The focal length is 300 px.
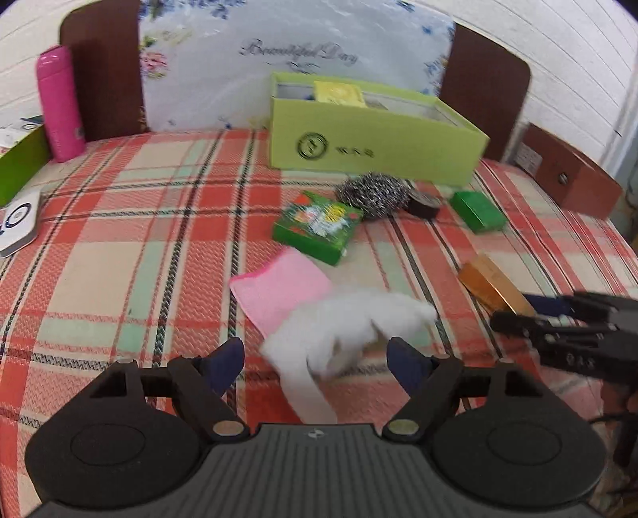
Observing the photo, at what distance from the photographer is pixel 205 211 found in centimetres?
26.7

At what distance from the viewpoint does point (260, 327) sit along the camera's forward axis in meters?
0.195

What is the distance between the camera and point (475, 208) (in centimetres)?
31.7

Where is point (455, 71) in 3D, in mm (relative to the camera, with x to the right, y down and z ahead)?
(241, -340, 380)

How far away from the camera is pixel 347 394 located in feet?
0.557

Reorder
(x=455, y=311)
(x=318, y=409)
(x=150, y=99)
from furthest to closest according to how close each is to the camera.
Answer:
(x=150, y=99), (x=455, y=311), (x=318, y=409)

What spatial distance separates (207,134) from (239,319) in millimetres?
317

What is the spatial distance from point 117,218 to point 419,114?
47.0 cm

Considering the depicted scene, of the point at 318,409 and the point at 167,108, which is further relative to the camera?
the point at 167,108

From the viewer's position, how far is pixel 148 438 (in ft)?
0.162

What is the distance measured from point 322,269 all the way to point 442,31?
1.437ft

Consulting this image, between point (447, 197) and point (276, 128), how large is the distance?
0.763 ft

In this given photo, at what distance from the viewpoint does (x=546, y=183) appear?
17.71 inches

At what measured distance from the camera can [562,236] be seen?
36.2 centimetres

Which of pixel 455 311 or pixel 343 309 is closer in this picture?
pixel 343 309

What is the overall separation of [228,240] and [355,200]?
12.4 cm

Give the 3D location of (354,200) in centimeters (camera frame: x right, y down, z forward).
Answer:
(3.8, -6.6, 27.6)

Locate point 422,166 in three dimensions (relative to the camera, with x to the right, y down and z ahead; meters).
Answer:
(0.137, -0.132, 0.346)

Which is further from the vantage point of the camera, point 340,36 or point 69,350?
point 340,36

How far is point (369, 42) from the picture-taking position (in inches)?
13.48

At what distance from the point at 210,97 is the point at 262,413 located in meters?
0.433

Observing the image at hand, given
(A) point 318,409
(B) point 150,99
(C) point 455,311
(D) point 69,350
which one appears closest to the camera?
(A) point 318,409

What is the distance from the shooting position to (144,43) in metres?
0.281
